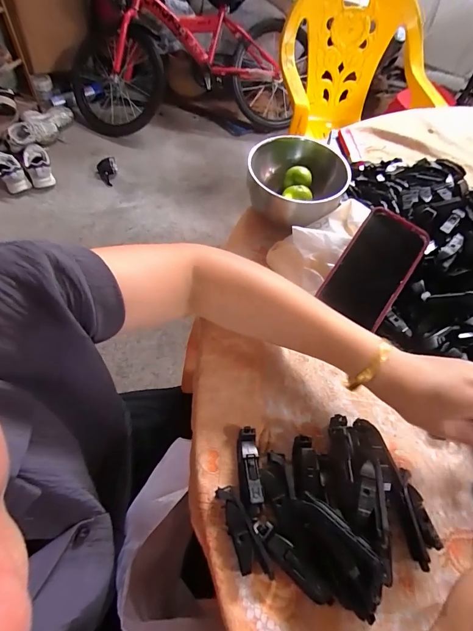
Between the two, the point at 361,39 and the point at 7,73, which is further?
the point at 7,73

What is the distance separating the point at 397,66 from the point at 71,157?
1.974 meters

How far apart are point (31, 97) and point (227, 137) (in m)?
0.902

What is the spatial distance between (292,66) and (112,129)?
90.3 cm

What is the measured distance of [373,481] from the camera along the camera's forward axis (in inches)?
11.19

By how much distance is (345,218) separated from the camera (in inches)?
16.69

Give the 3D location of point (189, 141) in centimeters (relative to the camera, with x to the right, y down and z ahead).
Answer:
(-22.7, -84.5, 166.6)

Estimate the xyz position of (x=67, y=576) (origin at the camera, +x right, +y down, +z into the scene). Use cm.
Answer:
(-13.9, 21.4, 28.1)

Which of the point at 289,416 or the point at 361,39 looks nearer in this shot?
the point at 289,416

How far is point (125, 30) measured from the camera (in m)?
1.385

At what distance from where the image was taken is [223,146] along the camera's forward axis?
167.4 cm

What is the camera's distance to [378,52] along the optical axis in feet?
3.946

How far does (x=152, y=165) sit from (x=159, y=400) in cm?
128.9

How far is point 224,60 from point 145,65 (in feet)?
1.173

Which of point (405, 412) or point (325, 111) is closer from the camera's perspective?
point (405, 412)

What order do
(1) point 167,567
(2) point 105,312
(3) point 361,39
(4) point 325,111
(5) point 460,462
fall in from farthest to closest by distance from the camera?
(4) point 325,111
(3) point 361,39
(1) point 167,567
(5) point 460,462
(2) point 105,312

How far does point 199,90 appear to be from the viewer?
161.9 centimetres

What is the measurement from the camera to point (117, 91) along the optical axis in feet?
4.958

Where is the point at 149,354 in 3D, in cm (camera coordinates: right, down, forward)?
(-29.5, 13.1, 116.0)

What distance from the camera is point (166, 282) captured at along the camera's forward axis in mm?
324

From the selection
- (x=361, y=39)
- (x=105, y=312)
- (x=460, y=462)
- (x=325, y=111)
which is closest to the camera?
(x=105, y=312)

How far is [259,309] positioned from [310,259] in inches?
4.48

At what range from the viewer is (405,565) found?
0.289 meters
